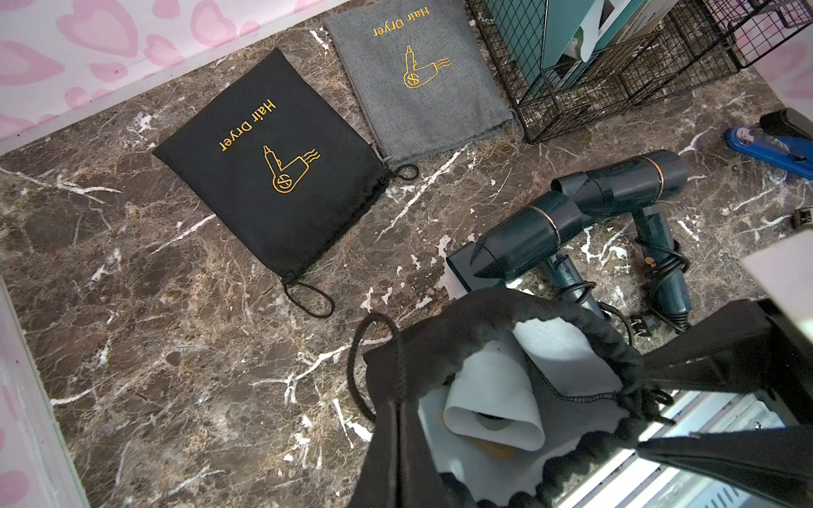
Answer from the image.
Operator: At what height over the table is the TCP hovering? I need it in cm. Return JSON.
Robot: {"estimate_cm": 26.8}
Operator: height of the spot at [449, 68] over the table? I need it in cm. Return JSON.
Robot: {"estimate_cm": 2.1}
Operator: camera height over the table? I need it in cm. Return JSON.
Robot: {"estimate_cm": 37.1}
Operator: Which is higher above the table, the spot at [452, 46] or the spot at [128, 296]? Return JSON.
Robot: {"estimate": "spot at [452, 46]"}
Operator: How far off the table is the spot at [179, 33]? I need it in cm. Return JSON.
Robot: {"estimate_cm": 1.7}
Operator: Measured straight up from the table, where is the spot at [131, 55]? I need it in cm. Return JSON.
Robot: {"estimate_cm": 1.6}
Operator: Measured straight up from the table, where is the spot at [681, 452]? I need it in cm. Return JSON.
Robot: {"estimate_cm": 22.2}
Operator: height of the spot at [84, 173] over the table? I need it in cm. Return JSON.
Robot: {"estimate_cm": 0.0}
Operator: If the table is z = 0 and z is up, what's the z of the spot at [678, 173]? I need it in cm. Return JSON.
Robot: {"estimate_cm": 6.7}
